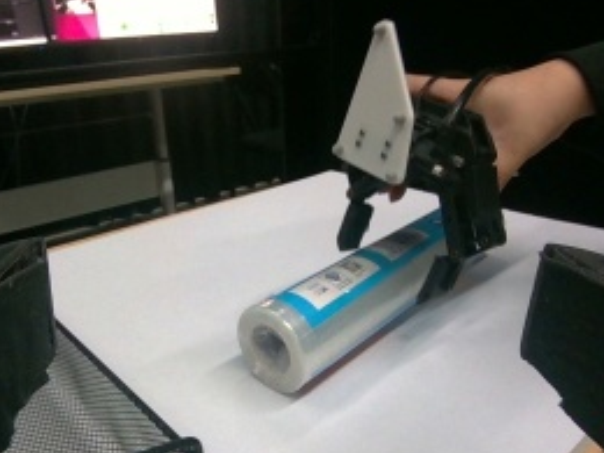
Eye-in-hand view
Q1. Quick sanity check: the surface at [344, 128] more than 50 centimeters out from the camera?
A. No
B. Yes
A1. A.

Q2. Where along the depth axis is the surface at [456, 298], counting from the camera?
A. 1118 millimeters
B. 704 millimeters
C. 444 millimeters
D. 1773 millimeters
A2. C.

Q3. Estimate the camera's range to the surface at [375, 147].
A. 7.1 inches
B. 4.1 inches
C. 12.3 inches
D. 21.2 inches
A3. C.

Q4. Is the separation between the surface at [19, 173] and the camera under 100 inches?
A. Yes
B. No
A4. A.

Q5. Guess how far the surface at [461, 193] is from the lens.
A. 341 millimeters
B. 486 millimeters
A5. A.

